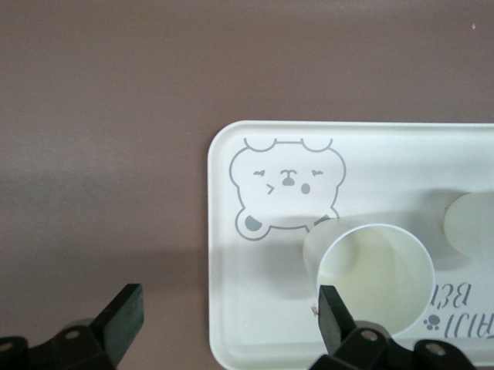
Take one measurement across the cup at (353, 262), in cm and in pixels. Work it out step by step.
Physical size: about 9.7 cm
Endpoints: (305, 241), (431, 296)
Size in pixels = sqrt((431 - 305)^2 + (296 - 241)^2) = 137 px
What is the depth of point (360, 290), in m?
0.25
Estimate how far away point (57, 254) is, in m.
0.26
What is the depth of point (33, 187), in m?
0.26
